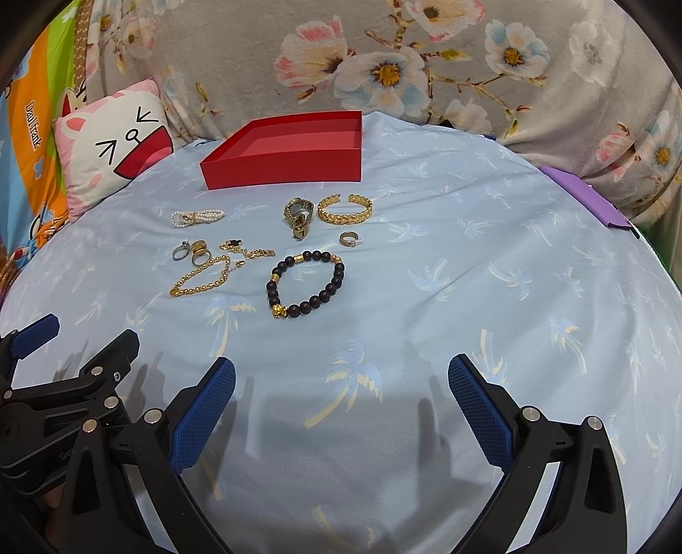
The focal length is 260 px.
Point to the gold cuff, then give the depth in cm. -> 344,209, 28.5 cm
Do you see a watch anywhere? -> Yes.
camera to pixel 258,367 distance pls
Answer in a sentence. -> The camera sees pixel 258,367 at a depth of 14.8 cm.
